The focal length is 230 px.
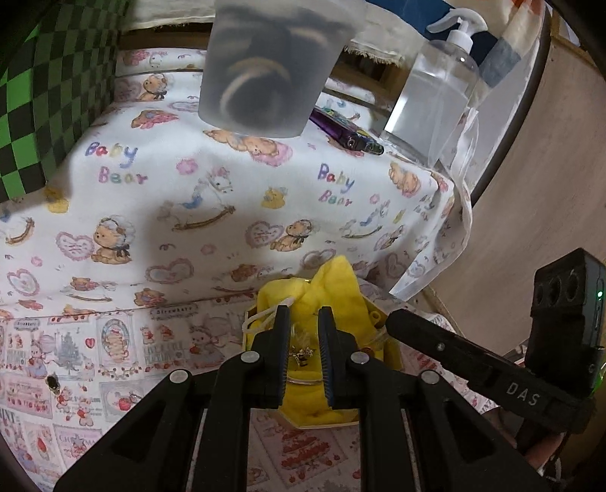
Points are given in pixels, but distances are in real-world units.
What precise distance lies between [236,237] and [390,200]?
0.414 ft

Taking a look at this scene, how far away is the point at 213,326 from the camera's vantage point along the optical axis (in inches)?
7.07

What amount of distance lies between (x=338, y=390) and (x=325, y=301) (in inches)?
4.74

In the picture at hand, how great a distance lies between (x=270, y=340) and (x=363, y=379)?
0.137 feet

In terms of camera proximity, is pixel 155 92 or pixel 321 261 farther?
pixel 321 261

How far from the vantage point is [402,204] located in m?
0.193

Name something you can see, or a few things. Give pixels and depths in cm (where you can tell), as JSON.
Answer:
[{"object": "green checkered tissue box", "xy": [46, 95]}, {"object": "frosted plastic cup", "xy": [272, 69], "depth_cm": 9.4}, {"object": "clear spray bottle", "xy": [435, 95]}]

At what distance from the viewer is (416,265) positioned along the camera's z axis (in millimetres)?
350

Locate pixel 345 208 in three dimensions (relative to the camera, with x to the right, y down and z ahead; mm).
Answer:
(32, -32, 164)

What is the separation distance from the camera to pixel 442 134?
0.199m

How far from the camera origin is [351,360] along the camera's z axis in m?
0.076

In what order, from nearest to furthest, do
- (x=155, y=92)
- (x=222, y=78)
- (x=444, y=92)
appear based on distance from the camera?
(x=222, y=78)
(x=155, y=92)
(x=444, y=92)

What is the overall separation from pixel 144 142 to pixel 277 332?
110 millimetres

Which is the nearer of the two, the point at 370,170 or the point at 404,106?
the point at 370,170

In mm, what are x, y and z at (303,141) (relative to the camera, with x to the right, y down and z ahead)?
(1, -71, 136)

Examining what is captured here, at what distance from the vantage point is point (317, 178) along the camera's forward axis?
13.6 centimetres

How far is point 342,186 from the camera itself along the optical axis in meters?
0.148

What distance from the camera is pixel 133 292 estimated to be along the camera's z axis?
145 millimetres
